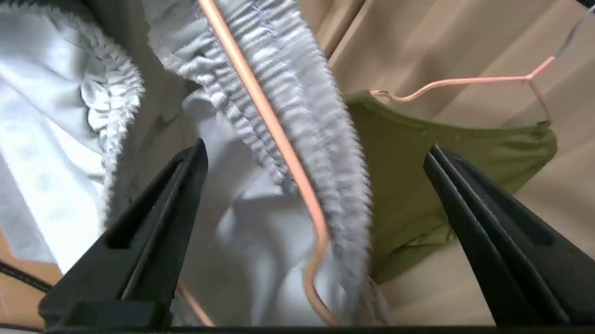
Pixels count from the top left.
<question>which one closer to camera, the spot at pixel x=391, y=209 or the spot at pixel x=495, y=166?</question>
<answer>The spot at pixel x=495, y=166</answer>
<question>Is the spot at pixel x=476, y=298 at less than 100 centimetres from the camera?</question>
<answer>Yes</answer>
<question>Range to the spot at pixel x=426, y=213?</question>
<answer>About 47.9 centimetres</answer>
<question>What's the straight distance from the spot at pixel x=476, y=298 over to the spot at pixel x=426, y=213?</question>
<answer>About 45.3 centimetres</answer>
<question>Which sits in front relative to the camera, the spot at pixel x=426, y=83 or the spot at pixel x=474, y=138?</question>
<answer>The spot at pixel x=474, y=138</answer>
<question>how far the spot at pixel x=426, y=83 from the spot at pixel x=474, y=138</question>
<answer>About 28.2 centimetres</answer>
